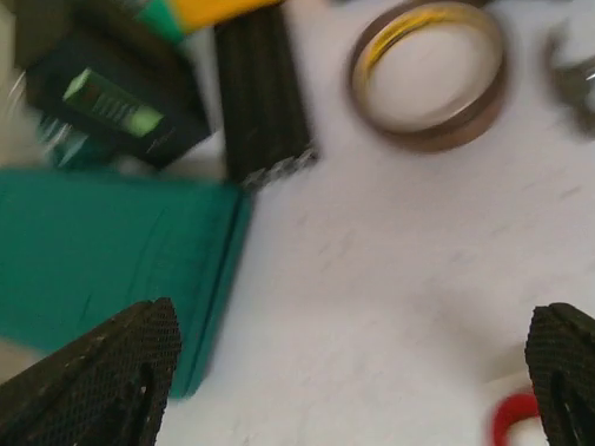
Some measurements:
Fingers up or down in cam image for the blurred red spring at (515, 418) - down
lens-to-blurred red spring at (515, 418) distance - 196 mm
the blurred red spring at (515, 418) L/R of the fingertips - right
